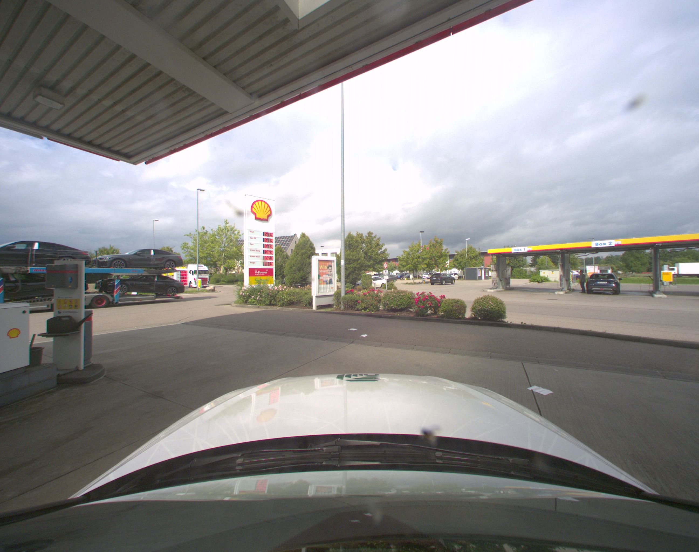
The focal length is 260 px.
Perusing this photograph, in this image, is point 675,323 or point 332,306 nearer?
point 675,323

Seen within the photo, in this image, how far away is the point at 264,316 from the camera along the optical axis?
36.2 ft

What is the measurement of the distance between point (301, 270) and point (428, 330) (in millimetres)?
26866

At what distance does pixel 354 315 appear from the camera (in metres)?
10.7

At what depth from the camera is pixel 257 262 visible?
1749 cm

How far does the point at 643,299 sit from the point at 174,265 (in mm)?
29814

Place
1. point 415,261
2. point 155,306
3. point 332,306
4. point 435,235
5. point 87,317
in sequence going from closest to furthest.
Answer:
point 87,317, point 332,306, point 155,306, point 415,261, point 435,235

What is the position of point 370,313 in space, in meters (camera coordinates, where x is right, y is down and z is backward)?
(0.63, 1.55, -10.37)

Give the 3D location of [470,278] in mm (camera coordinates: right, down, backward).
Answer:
(22009, 679, -49507)

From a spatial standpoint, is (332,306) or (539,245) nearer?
(332,306)

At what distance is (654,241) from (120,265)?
32813 mm

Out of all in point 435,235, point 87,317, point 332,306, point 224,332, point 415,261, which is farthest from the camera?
point 435,235

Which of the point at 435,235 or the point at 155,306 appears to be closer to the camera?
the point at 155,306

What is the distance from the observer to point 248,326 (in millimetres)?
8582

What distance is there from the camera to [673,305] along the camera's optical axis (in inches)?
493

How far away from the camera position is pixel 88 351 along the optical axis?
4342 millimetres

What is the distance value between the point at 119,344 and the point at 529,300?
62.9 ft

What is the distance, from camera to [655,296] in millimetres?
15927

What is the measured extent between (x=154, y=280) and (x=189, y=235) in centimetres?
5934

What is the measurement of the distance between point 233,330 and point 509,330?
818cm

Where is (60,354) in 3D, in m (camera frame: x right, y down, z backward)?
(-4.73, 1.28, -4.21)

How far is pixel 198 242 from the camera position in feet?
229

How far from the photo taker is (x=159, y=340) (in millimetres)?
6928
